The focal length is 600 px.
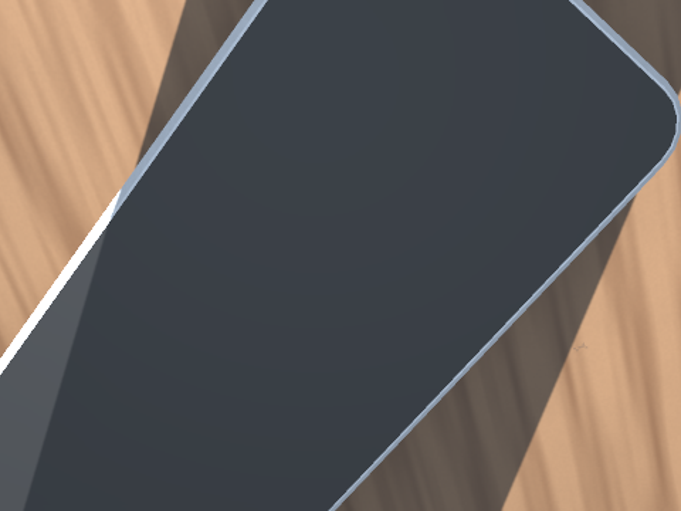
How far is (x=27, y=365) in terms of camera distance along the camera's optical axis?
11.7cm

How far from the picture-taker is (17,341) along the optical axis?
11.7 centimetres

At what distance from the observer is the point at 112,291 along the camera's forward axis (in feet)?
0.37

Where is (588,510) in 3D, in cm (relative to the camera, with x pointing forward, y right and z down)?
(14.2, 5.7, 5.9)

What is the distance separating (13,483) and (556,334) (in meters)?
0.12

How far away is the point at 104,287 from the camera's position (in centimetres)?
11.3

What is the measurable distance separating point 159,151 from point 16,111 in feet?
0.10

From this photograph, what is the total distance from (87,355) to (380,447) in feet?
0.20

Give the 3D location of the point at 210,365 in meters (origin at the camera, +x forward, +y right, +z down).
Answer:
(0.119, -0.026, 0.022)

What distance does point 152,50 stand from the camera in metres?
0.11

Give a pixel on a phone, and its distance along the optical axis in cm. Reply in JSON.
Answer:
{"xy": [314, 256], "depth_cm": 11.3}

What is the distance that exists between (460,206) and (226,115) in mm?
46

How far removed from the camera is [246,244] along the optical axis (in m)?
0.11

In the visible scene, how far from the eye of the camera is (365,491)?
0.14 meters

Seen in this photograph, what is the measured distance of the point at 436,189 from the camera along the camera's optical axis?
111 millimetres

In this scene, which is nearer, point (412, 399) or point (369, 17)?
point (369, 17)
